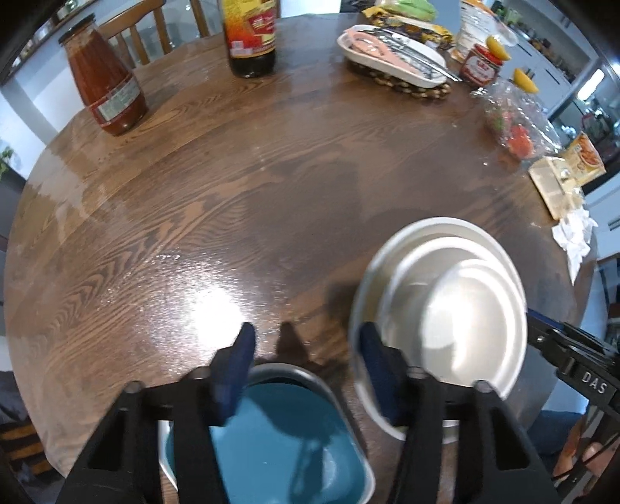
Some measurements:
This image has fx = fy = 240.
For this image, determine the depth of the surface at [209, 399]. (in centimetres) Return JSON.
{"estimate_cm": 7}
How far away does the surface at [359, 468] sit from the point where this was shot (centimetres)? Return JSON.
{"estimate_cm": 11}
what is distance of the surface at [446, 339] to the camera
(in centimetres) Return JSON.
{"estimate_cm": 10}
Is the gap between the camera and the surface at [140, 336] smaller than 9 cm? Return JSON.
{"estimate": false}
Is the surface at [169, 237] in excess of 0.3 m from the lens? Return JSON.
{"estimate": false}
